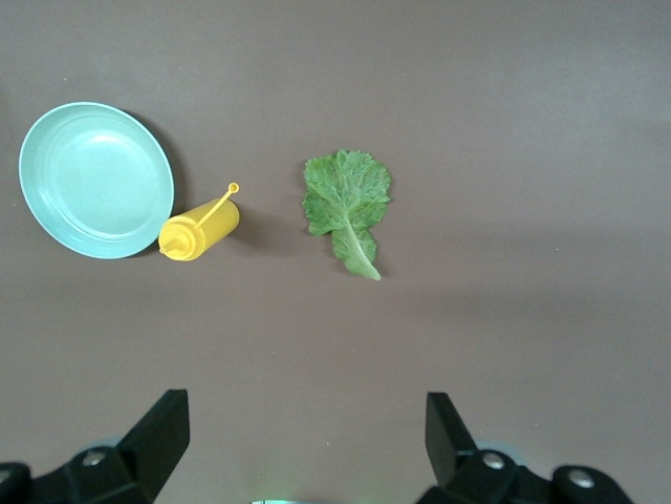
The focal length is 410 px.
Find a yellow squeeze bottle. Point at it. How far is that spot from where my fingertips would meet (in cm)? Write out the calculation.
Where the fingertips would meet: at (311, 401), depth ≈ 16.4 cm
Yellow squeeze bottle: at (190, 233), depth ≈ 39.9 cm
Ahead = object depth - fingertip depth = 39.9 - 16.4 = 23.5 cm
Right of the fingertips ≈ -13.5 cm
Down from the fingertips ≈ -8.0 cm
Distance = sqrt(ahead^2 + right^2 + down^2) = sqrt(23.5^2 + (-13.5)^2 + (-8.0)^2) = 28.3 cm
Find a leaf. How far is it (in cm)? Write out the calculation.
Pixel: (346, 200)
Opposite edges: (341, 259), (349, 151)
Span in the image = sqrt((349 - 341)^2 + (259 - 151)^2) = 108 px
Actual span ≈ 13.8 cm
Distance = focal length * actual span / span in the image = 410 * 13.8 / 108 = 52.4 cm
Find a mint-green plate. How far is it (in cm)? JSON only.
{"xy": [94, 172], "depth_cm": 52.9}
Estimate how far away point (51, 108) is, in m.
0.515
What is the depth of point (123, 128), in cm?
50.8
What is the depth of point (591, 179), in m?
0.519
